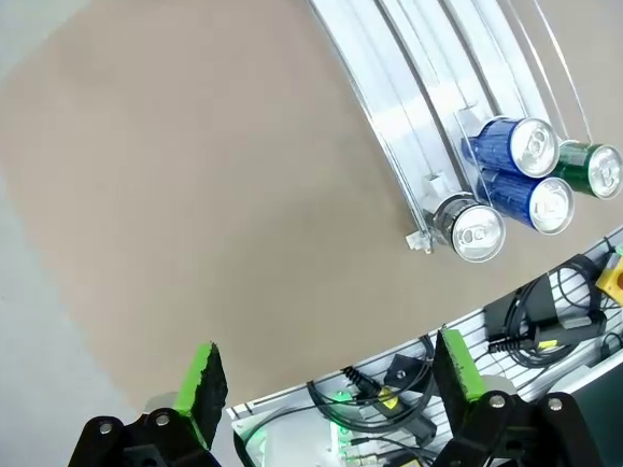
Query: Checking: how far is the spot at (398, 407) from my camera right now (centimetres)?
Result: 65.1 cm
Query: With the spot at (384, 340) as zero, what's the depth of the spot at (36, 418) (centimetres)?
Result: 111.3 cm
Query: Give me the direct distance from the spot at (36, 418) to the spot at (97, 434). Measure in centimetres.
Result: 231.9 cm
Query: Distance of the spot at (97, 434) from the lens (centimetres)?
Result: 9.0 cm
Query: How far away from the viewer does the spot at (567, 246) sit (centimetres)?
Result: 45.7 cm
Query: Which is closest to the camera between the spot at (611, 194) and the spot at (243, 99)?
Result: the spot at (611, 194)
